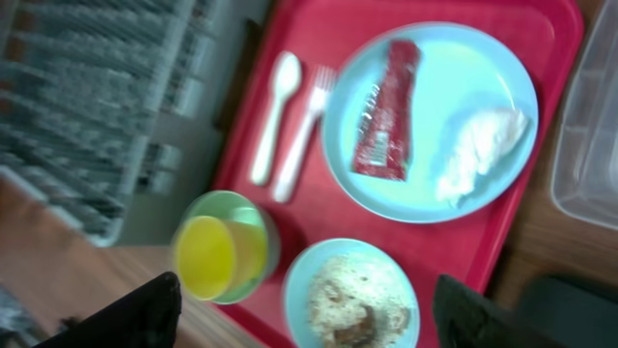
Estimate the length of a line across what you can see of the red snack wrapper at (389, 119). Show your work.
Physical size ≈ 13.8 cm
Edges: (378, 176), (405, 40)
Size in pixels = sqrt((405 - 378)^2 + (176 - 40)^2) = 139 px
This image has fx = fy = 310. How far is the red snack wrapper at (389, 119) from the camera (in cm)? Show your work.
Distance from the camera = focal length * physical size / size in pixels = 310 * 13.8 / 139 = 30.8 cm
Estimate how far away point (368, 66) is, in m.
0.33
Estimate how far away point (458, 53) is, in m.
0.29
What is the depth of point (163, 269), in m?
0.44
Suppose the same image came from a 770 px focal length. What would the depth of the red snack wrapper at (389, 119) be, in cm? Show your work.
Distance from the camera = focal length * physical size / size in pixels = 770 * 13.8 / 139 = 76.4 cm
